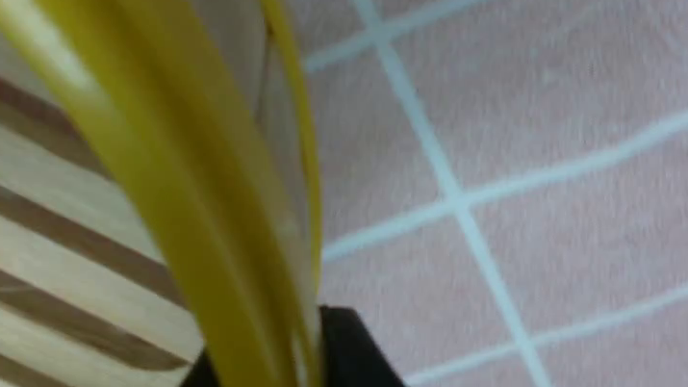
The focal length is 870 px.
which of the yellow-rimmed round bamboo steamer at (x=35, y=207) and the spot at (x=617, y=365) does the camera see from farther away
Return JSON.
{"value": "spot at (x=617, y=365)"}
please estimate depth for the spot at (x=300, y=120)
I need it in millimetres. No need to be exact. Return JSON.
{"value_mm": 129}
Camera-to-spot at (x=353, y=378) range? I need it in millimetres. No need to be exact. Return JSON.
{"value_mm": 95}
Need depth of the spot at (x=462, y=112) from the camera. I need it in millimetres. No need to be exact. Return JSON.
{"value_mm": 141}
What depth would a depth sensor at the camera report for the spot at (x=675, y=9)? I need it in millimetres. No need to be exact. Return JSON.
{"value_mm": 134}
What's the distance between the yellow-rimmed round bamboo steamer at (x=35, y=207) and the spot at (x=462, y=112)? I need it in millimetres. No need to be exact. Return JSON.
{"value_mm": 68}
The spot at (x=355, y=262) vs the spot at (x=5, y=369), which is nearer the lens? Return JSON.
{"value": "spot at (x=5, y=369)"}
